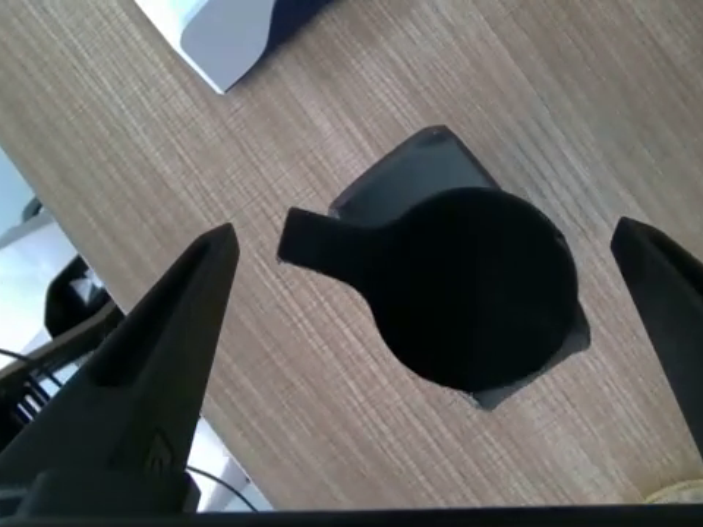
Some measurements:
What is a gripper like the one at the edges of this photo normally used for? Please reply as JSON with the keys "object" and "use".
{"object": "gripper", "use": "grasping and holding objects"}
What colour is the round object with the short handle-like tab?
It is black.
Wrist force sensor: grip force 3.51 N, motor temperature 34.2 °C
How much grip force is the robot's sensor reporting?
The sensor reports a grip force of 3.51 N.
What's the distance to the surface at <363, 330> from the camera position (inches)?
roughly 8.4 inches
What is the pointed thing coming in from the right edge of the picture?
It looks like one of the gripper's dark fingers.
